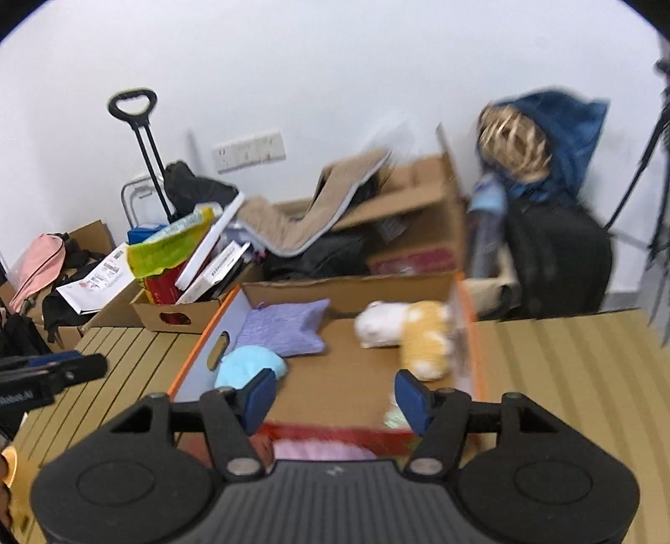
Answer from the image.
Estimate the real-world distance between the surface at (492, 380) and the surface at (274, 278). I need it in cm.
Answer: Just about 38.4 cm.
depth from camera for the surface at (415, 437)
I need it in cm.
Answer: Roughly 24.2 cm from the viewpoint.
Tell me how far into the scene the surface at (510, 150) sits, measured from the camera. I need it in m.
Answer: The depth is 0.601 m.
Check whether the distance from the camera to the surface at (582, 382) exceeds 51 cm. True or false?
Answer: false
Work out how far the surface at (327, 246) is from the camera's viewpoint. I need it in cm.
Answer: Maybe 48.5 cm.
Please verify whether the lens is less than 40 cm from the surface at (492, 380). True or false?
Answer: true
